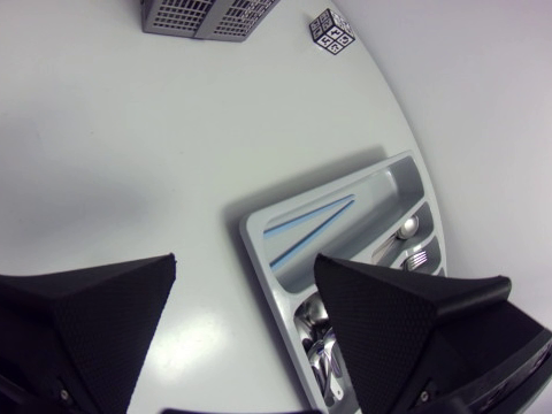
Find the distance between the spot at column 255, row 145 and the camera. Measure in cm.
Roughly 28 cm

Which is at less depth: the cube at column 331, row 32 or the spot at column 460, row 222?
The cube at column 331, row 32

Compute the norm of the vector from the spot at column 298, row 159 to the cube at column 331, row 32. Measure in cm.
Roughly 29 cm

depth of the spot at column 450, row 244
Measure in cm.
Roughly 64 cm

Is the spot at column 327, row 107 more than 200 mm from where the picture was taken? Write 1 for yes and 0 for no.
1

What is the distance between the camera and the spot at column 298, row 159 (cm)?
Roughly 31 cm

